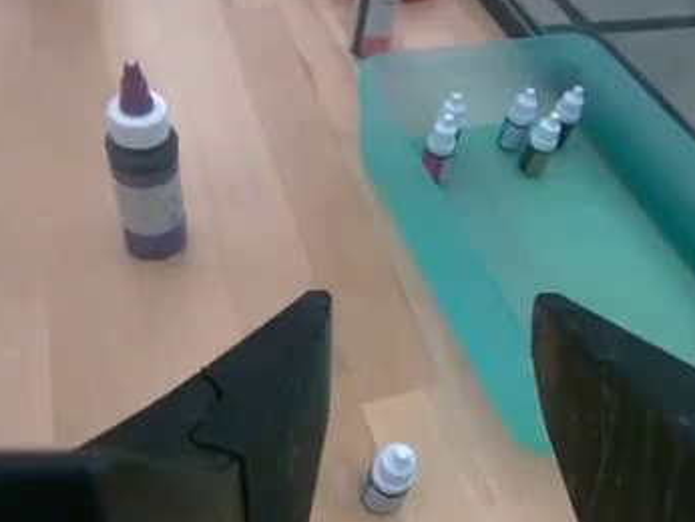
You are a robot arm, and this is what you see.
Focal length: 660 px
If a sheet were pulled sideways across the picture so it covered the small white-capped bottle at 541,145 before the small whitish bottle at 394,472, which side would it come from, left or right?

right

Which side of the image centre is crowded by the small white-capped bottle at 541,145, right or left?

right

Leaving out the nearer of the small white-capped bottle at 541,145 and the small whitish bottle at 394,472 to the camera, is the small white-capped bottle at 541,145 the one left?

yes

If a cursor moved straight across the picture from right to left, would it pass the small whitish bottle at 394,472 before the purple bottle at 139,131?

yes

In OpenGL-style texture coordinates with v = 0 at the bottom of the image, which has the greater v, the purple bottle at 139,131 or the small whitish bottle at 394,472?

the purple bottle

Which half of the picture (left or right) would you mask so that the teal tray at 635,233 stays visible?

left

